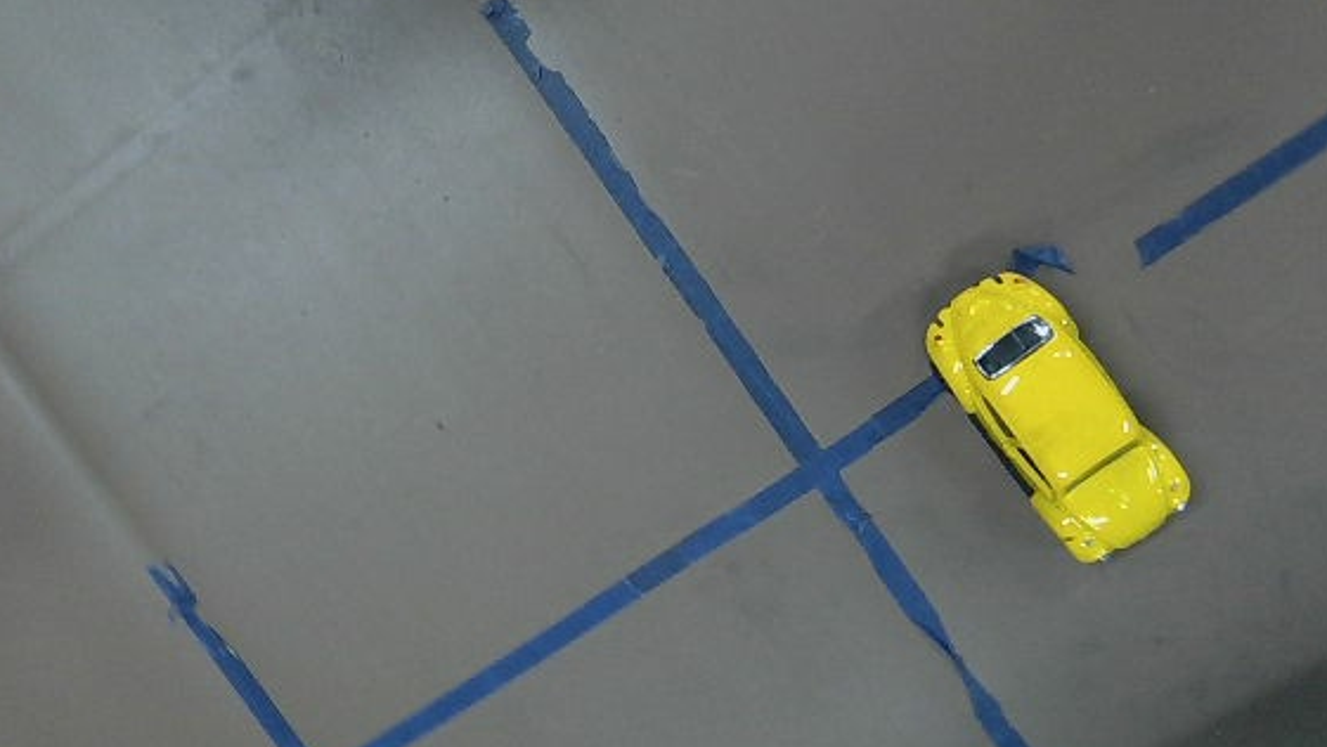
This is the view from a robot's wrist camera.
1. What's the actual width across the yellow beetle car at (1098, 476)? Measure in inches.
1.8 inches wide.
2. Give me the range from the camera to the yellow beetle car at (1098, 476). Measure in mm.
Approximately 370 millimetres.
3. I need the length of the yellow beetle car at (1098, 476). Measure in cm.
It's 10.5 centimetres long.
